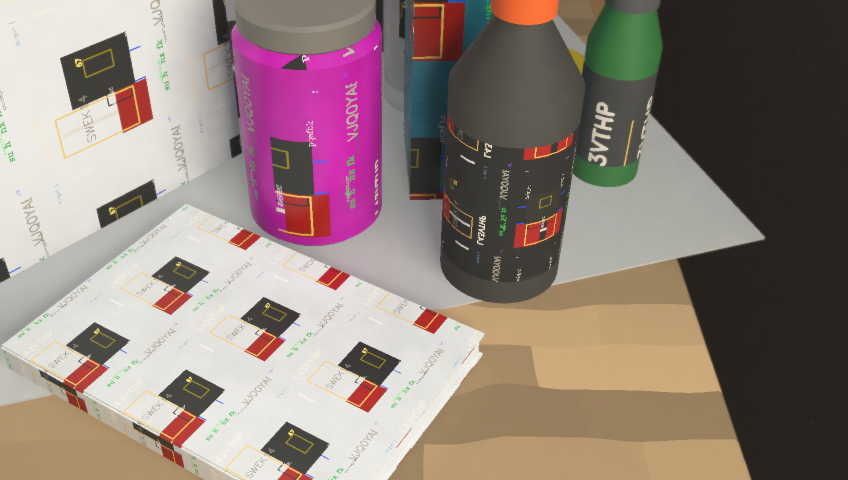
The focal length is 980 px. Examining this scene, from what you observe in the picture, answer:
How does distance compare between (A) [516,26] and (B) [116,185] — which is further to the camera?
(B) [116,185]

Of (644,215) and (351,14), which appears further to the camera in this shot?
(644,215)

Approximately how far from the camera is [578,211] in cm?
57.4

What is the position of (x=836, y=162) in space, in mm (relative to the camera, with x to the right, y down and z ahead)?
(361, -68, 859)

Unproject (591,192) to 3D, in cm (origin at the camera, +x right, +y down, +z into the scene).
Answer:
(10.0, -2.9, 58.9)

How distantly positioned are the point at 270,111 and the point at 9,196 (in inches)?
5.50

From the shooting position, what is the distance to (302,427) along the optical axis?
42.8 centimetres

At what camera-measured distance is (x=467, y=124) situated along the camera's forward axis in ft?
1.488

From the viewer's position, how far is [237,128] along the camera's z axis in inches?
23.48

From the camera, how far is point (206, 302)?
48.6 centimetres

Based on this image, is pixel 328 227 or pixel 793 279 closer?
pixel 328 227

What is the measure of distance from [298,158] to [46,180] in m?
0.132

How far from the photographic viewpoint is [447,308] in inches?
20.12

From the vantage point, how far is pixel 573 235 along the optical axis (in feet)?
1.828

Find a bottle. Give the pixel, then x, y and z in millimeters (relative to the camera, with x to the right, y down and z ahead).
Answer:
[509,154], at (39, -39, 452)

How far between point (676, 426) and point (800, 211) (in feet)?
1.799

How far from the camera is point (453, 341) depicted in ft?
1.542

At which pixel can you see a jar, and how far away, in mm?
[310, 116], 483 mm

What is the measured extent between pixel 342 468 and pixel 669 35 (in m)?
1.105
